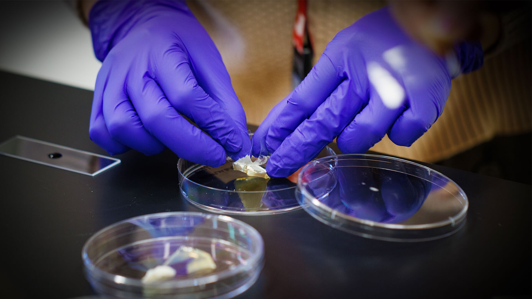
Q1. At what distance from the camera does the purple nitrile glove at (363, 93) appear?
A1. 31.8 cm

Q2. Length of the petri dish lid at (161, 245)?
A2. 8.6 cm

Q3. 5 cm wide hole, the purple nitrile glove at (363, 93) pass or not
Yes or no?
A3. No

